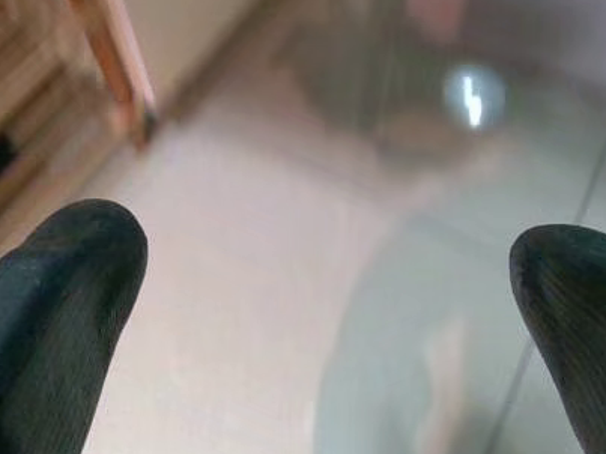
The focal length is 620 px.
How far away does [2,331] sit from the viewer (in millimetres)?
62

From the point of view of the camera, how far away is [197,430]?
0.711 metres

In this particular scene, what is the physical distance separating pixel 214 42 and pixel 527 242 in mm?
826

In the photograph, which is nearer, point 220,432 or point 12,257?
point 12,257

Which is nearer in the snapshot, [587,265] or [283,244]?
[587,265]

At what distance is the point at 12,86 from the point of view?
27.49 inches

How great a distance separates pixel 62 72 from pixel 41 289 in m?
0.780

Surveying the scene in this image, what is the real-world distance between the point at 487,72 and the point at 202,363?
1.921 ft

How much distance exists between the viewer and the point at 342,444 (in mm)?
715

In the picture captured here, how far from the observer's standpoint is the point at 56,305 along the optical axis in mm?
68

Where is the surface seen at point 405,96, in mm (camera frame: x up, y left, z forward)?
(191, -151, 888)

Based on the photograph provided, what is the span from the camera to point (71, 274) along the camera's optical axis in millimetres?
73

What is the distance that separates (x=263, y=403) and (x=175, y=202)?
0.945ft

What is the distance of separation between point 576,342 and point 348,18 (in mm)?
935

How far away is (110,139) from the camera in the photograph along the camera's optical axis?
0.837 meters

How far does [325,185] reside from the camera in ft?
2.737

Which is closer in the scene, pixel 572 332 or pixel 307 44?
pixel 572 332

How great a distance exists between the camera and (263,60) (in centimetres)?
91.8

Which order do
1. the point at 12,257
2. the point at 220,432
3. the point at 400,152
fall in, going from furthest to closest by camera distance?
the point at 400,152 > the point at 220,432 > the point at 12,257

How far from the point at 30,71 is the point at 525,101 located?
0.679 meters

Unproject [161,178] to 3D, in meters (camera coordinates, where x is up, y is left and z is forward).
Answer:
(0.067, 0.196, 0.834)

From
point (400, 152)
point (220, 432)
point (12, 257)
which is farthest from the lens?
point (400, 152)

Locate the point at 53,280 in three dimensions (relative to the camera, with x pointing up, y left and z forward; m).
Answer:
(-0.006, 0.029, 0.070)
